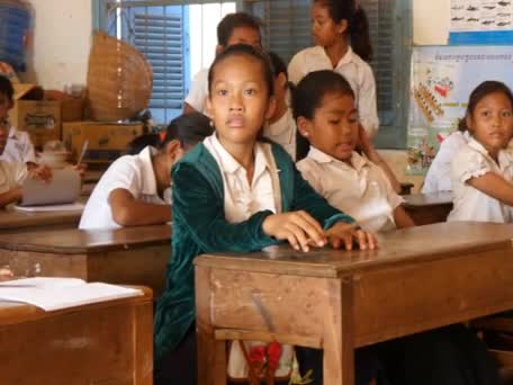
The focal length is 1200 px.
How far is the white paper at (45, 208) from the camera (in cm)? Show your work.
Edge pixels: (14, 208), (84, 206)
Physical span ≈ 24.7 cm
Apparent span = √((84 - 14)² + (208 - 206)²) = 70 px
Depth = focal length · physical span / apparent span = 1200 · 24.7 / 70 = 423.4 cm
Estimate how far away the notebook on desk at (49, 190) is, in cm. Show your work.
Edge pixels: (22, 188), (81, 184)
Physical span ≈ 21.7 cm
Apparent span = √((81 - 22)² + (188 - 184)²) = 59 px
Depth = focal length · physical span / apparent span = 1200 · 21.7 / 59 = 441.4 cm
